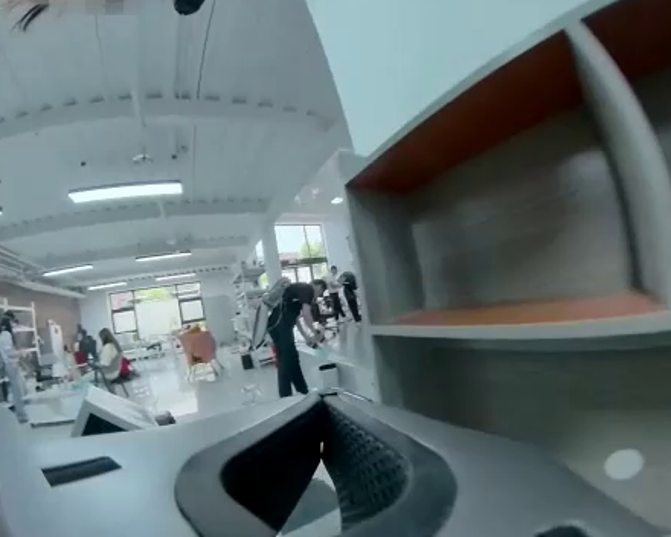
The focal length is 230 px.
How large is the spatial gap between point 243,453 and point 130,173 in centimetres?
320.1

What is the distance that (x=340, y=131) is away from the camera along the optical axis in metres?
2.13

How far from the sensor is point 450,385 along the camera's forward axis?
331mm

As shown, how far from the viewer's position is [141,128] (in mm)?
1353

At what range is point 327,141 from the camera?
2.26 metres

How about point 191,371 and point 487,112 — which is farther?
point 191,371

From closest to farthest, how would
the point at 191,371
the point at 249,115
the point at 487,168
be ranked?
the point at 487,168 < the point at 249,115 < the point at 191,371

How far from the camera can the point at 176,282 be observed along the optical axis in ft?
12.71

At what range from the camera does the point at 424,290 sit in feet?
1.21

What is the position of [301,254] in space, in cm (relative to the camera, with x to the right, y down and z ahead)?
(-58.5, -24.9, 389.7)

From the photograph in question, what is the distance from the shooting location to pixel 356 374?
2.33m

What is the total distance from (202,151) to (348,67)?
2.38 metres

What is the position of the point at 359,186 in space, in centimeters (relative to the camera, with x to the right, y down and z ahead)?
(3.6, -12.2, 33.5)

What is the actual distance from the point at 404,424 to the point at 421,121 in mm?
288

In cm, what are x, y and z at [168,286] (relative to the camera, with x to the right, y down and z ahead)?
(-322.5, 31.3, 383.4)

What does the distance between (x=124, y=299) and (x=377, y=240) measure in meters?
5.28

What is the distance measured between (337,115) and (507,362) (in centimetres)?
250.9

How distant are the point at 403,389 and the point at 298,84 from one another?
2299 millimetres

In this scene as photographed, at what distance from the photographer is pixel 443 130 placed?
0.25m

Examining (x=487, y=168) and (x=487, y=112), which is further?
(x=487, y=168)

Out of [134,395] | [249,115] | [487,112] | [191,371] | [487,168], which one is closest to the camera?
[487,112]

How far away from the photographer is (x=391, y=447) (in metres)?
0.06

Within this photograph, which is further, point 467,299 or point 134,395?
point 134,395
